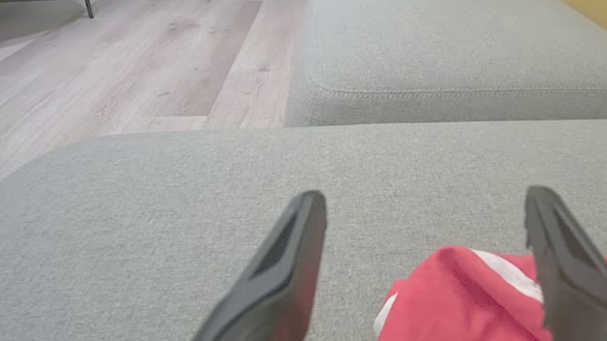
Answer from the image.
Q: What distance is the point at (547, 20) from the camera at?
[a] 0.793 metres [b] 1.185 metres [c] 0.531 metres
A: a
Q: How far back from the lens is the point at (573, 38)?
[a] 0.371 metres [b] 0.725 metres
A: b
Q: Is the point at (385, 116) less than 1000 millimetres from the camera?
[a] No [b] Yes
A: b
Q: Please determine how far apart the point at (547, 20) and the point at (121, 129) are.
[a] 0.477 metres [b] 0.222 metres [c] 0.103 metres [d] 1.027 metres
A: d
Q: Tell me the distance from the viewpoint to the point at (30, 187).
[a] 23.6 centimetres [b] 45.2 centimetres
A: b
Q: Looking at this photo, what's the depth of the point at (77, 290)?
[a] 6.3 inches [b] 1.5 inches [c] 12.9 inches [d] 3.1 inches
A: c
